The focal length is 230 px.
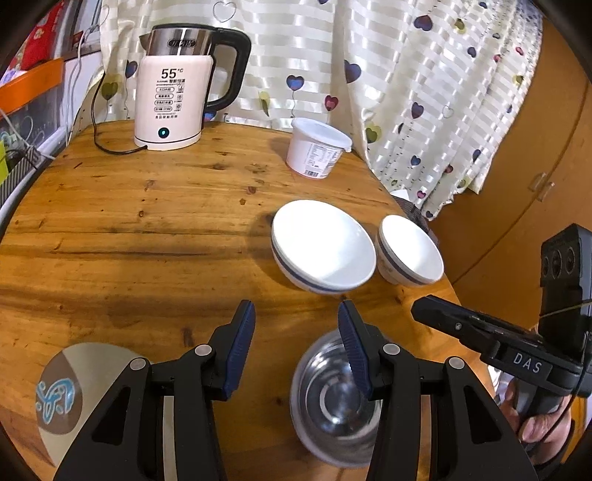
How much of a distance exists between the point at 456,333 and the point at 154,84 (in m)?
0.48

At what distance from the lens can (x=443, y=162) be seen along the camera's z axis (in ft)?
2.41

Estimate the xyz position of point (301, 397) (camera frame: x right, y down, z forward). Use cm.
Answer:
(0.5, 11.3, 14.6)

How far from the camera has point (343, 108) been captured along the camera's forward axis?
54.3cm

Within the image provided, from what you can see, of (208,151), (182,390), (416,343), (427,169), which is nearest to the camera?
(182,390)

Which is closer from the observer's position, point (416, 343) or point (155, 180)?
point (416, 343)

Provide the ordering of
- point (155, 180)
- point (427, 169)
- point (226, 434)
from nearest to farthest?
point (226, 434)
point (155, 180)
point (427, 169)

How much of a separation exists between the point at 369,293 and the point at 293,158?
275 millimetres

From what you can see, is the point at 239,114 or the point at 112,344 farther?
the point at 239,114

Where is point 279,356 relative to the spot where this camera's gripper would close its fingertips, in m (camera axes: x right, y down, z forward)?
(-0.014, 0.065, 0.063)

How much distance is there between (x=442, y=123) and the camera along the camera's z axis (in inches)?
25.15

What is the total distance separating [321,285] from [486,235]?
3.175 feet

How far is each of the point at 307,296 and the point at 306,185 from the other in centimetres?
22.6

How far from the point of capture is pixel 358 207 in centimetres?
41.0

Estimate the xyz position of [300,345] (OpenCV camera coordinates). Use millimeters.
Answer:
(6, 94, 208)

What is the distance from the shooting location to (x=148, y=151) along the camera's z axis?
1.060 ft

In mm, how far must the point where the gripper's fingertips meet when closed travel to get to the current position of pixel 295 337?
97

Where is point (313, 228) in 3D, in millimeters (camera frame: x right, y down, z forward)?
(21, -23, 256)

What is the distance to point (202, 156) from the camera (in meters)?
0.36

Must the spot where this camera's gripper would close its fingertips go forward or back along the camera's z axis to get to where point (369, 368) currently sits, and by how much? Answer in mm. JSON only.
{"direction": "back", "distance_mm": 63}

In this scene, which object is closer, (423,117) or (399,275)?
(399,275)

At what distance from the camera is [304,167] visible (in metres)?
0.40

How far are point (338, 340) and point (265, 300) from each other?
85 mm

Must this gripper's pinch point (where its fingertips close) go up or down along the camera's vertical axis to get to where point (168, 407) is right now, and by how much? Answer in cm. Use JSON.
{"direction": "down", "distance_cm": 6.8}

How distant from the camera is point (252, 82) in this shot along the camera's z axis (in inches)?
16.93

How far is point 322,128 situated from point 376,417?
0.46 m

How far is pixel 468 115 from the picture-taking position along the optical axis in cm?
55.1
